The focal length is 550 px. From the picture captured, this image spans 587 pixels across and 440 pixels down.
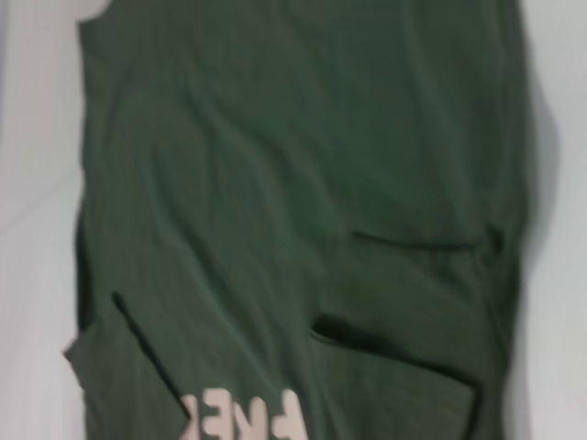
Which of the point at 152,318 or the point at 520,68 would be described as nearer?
the point at 520,68

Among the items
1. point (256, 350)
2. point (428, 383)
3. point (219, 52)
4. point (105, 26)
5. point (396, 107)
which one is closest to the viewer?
point (428, 383)

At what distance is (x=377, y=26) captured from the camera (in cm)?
34.7

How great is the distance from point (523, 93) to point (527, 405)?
0.477 feet

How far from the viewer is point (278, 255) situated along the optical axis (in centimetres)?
38.2

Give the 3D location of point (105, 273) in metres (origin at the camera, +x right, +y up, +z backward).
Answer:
(-0.198, -0.053, -0.571)

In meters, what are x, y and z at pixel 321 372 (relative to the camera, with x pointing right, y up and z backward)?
(0.013, -0.091, -0.335)

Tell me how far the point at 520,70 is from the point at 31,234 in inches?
27.51

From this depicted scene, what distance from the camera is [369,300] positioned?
31.9 centimetres

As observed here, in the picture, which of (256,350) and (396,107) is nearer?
(396,107)

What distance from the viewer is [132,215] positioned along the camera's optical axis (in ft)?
1.788

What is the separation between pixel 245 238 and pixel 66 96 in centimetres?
46.6

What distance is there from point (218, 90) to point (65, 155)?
344 millimetres

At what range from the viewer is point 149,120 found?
54.8cm

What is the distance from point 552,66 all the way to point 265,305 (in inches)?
8.98

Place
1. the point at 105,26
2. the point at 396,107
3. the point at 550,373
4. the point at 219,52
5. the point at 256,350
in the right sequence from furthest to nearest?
the point at 105,26 → the point at 219,52 → the point at 256,350 → the point at 396,107 → the point at 550,373

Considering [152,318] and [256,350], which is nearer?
[256,350]

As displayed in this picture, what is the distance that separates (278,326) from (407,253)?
0.112 metres

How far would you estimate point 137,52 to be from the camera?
0.587m

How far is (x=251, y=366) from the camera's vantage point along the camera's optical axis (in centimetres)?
38.5

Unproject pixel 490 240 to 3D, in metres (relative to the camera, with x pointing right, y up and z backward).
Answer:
(0.092, -0.009, -0.270)

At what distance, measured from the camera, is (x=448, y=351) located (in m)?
0.276

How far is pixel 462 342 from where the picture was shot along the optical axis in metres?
0.271
